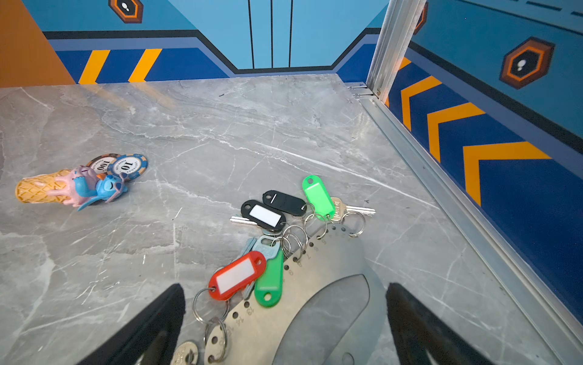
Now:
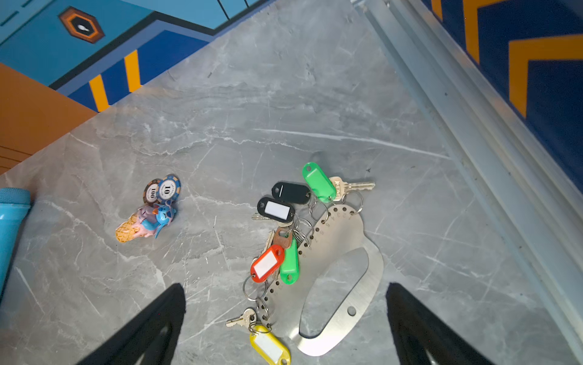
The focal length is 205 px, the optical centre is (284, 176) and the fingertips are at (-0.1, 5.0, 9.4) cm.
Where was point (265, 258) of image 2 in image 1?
[237, 267]
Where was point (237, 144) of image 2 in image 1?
[234, 148]
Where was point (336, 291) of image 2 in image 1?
[328, 329]
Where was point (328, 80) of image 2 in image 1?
[331, 129]
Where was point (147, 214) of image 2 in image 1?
[87, 174]
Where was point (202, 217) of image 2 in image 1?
[162, 205]
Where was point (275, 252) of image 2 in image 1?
[254, 260]
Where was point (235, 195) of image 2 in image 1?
[216, 192]
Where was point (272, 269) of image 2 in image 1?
[243, 283]
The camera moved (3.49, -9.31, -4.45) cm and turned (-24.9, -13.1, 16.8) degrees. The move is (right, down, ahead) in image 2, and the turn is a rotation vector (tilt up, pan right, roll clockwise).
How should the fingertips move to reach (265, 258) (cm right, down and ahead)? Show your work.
Same point in image 1: (237, 267)
Lens distortion: small
Without the rotation = (237, 267) rotated by (24.9, 13.1, -16.8) degrees = (300, 175)
Shift in y = 175 - 258 = -83 px
Pixels from centre = 175 - 176 = -1 px
Depth = (focal length × move down - pixels from centre × move ahead) / shift = (205 × (-9.31) - (-1) × (-4.45)) / (-83) = (-1908.55 - 4.45) / (-83) = -1913 / (-83) = 23.0 cm
Right of the camera ≈ -2.1 cm
Down from the camera ≈ 8.7 cm
Offset = (right, down, depth) - fingertips = (-2.1, 8.7, 23.0) - (-0.1, 5.0, 9.4) = (-2.0, 3.7, 13.6) cm
If I closed now, would that point be between the fingertips? no
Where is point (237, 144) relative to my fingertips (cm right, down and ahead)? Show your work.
Same point in image 1: (234, 148)
Lens distortion: small
Without the rotation = (234, 148) rotated by (24.9, 13.1, -16.8) degrees = (257, 61)
Shift in y = 61 - 144 = -83 px
Pixels from centre = 61 - 176 = -115 px
Depth = (focal length × move down - pixels from centre × move ahead) / shift = (205 × (-9.31) - (-115) × (-4.45)) / (-83) = (-1908.55 - 511.75) / (-83) = -2420.3 / (-83) = 29.2 cm
Right of the camera ≈ -6.7 cm
Down from the camera ≈ -4.3 cm
Offset = (right, down, depth) - fingertips = (-6.7, -4.3, 29.2) - (-0.1, 5.0, 9.4) = (-6.6, -9.3, 19.8) cm
If I closed now, would that point be between the fingertips? no
